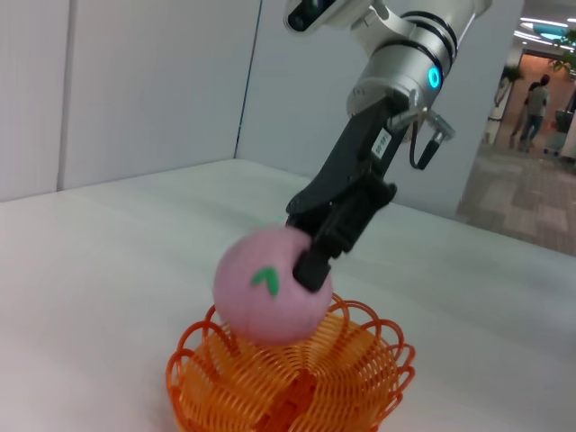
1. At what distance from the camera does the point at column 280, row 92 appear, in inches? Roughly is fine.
33
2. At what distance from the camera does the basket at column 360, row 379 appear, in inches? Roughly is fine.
13
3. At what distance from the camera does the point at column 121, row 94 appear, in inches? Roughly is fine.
24
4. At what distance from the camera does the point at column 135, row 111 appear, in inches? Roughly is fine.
25
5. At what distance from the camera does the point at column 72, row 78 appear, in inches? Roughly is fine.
22
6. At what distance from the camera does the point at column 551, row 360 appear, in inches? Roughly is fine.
17
